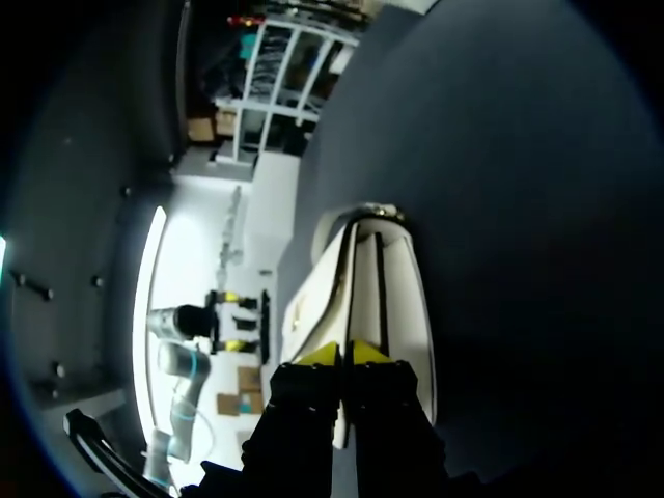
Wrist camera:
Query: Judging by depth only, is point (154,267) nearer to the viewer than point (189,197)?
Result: yes
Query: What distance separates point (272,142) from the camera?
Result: 3.34 metres
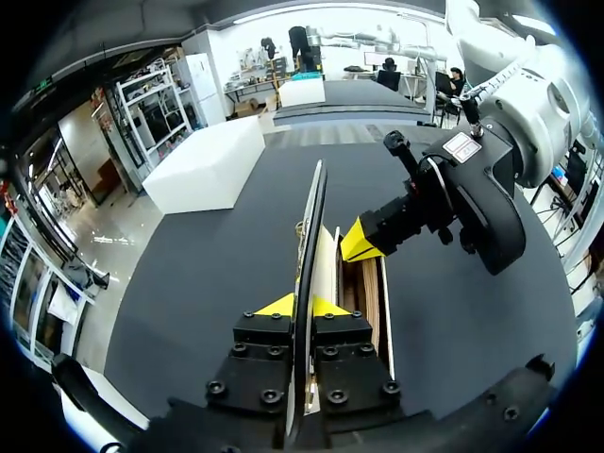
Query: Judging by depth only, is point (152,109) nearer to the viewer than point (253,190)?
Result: no
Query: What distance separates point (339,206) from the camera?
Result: 0.47 metres
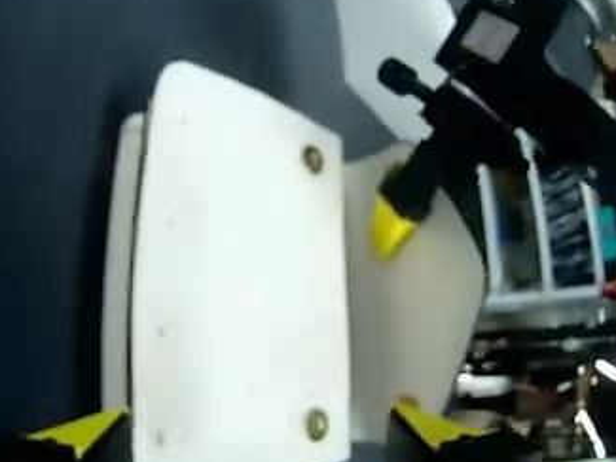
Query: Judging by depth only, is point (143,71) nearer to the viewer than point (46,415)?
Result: no
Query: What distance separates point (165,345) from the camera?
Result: 0.15 metres
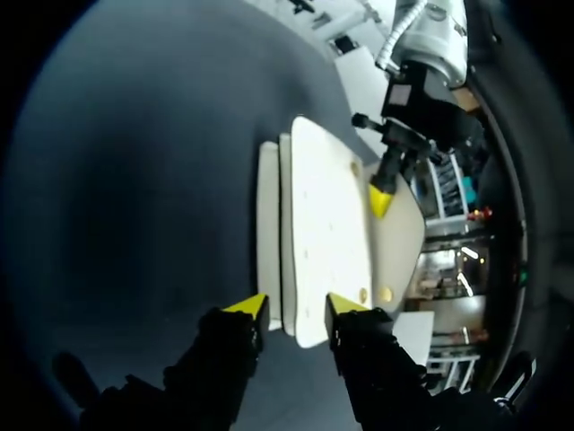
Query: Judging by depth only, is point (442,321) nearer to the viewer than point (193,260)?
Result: no
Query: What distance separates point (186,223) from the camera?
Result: 0.13 metres
